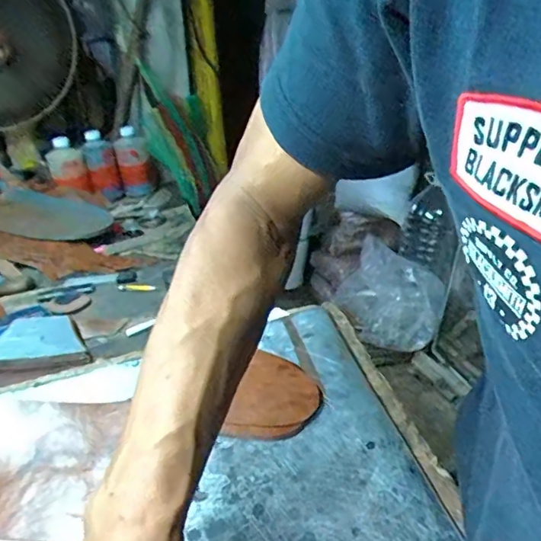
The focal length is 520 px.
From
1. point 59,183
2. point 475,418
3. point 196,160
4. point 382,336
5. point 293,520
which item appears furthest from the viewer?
point 382,336

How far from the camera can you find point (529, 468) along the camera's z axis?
0.267 meters

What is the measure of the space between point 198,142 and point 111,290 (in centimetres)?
64.5

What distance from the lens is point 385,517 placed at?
1.277 ft

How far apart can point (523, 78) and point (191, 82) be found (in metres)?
1.193

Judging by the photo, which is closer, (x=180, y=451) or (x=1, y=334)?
(x=180, y=451)

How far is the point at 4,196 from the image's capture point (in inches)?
43.10

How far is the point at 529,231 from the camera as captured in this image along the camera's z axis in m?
0.201

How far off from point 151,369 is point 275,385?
212mm

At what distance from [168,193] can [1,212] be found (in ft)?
1.116

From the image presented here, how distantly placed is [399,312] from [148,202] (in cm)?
98.5

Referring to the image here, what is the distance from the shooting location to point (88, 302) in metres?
0.752

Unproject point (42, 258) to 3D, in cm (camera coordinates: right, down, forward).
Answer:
(-39.9, -2.1, 90.7)

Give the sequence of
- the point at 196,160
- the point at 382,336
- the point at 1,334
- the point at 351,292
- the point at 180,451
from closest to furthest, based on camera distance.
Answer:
the point at 180,451
the point at 1,334
the point at 196,160
the point at 382,336
the point at 351,292

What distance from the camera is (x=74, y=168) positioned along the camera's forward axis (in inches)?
41.95

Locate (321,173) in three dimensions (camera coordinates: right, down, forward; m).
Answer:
(0.031, -0.059, 0.316)

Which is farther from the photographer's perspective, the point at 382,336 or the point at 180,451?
the point at 382,336

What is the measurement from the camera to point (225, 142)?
141.7cm

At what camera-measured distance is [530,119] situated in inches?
7.42

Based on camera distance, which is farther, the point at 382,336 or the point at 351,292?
the point at 351,292

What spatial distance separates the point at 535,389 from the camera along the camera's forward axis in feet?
0.795

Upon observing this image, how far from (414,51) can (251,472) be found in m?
0.349

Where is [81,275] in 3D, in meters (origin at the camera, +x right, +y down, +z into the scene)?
(-0.300, 0.008, 0.822)
